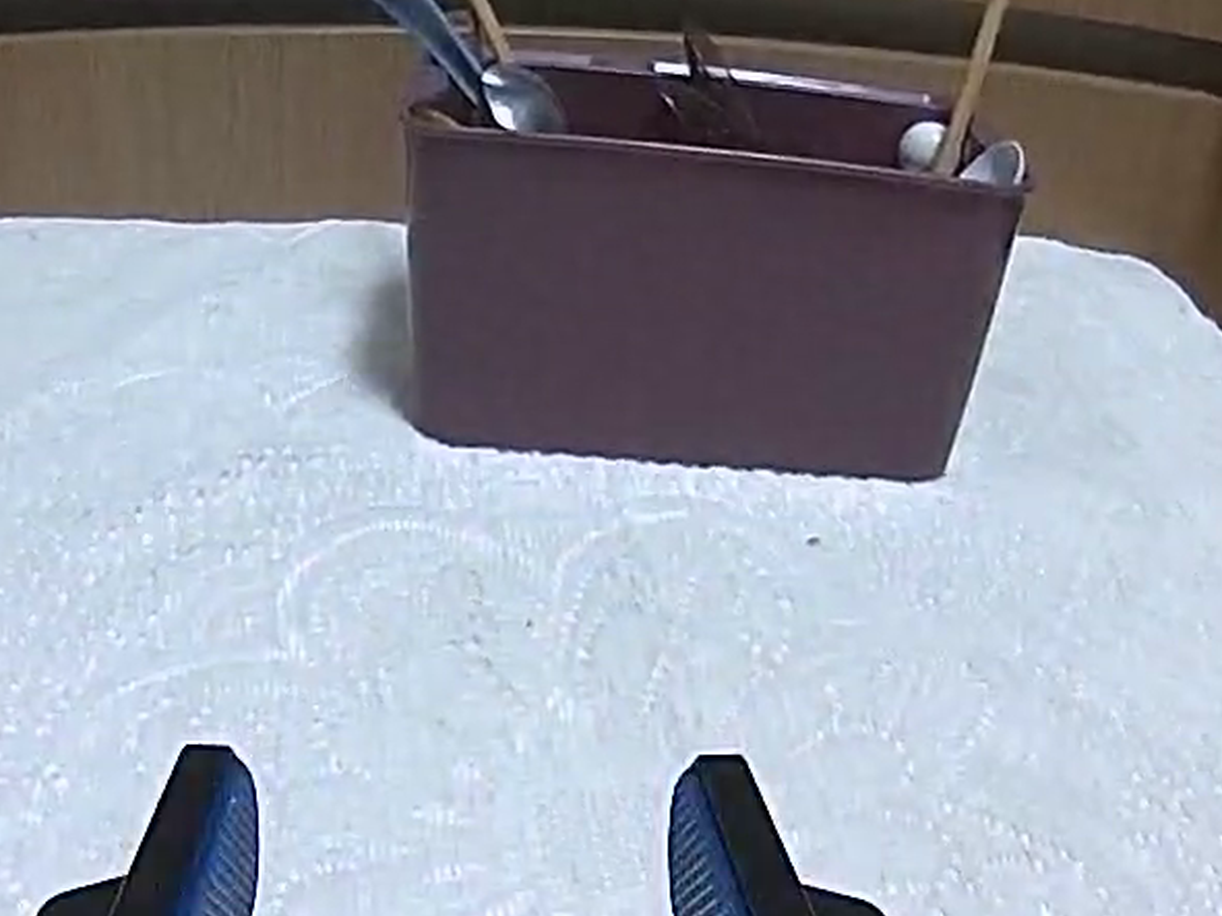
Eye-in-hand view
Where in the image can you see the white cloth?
(81, 542)
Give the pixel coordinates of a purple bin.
(710, 333)
